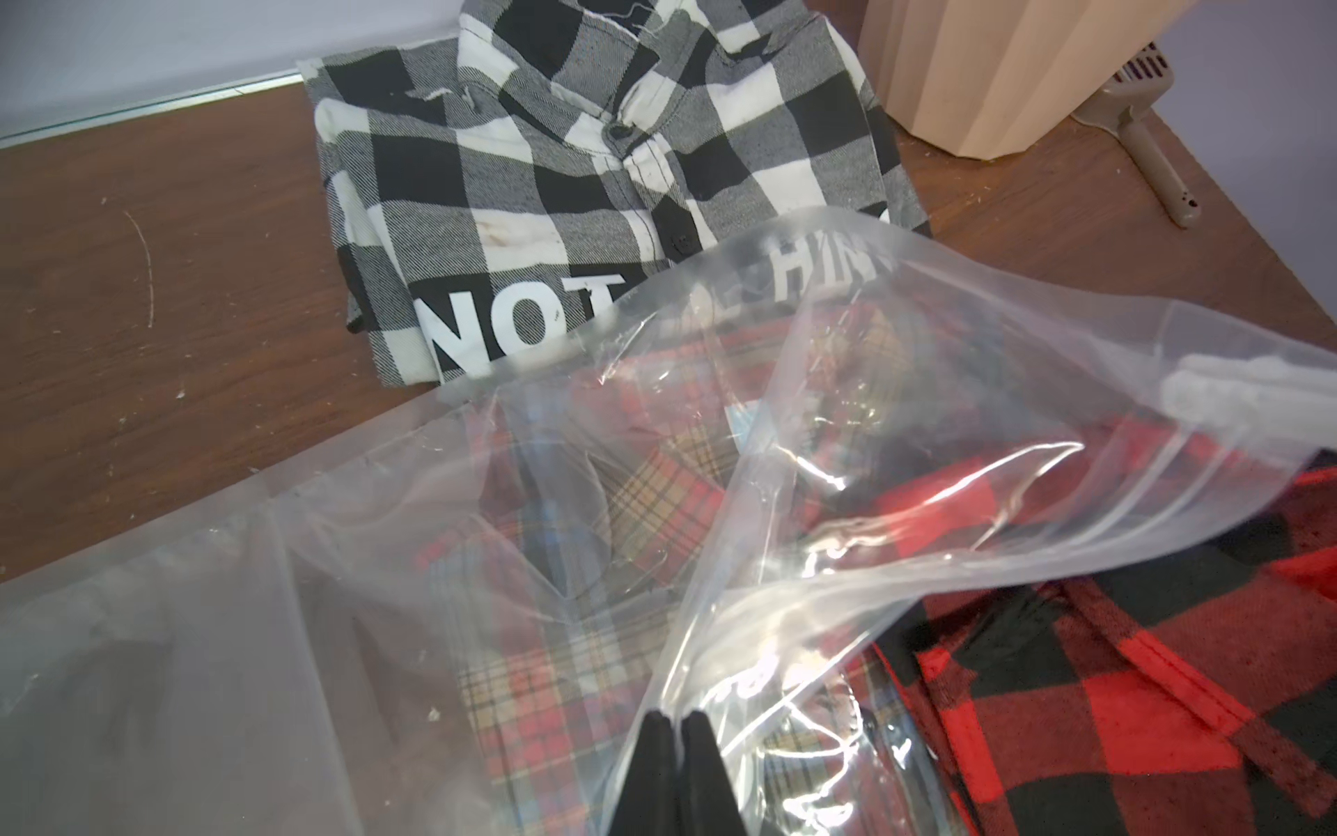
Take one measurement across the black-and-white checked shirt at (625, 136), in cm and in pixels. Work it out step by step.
Real span ≈ 29.2 cm
Opposite edges: (333, 236), (855, 58)
Apparent span = √((855 − 333)² + (236 − 58)²) = 552 px
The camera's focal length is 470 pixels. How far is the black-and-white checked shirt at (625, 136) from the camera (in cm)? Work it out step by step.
Depth = focal length × real span ÷ apparent span = 470 × 29.2 ÷ 552 = 24.9 cm
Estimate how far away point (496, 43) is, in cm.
25.5
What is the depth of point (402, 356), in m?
0.21
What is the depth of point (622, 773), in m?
0.18
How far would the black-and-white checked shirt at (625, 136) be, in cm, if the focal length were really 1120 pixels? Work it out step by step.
Depth = focal length × real span ÷ apparent span = 1120 × 29.2 ÷ 552 = 59.2 cm
